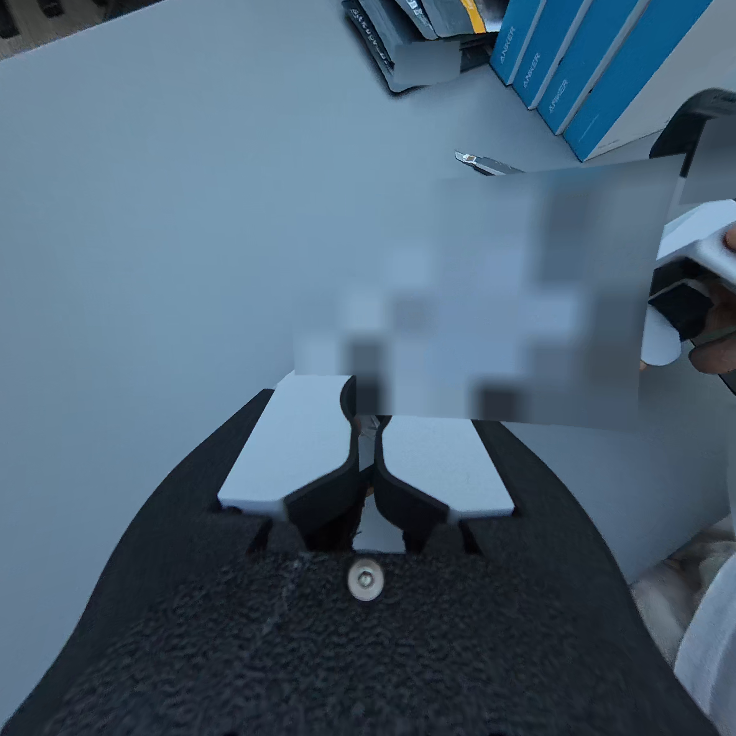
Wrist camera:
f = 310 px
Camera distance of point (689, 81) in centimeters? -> ~27.1 centimeters
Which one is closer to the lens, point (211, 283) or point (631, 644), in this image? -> point (631, 644)
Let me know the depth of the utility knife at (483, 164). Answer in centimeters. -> ~31.6 centimeters
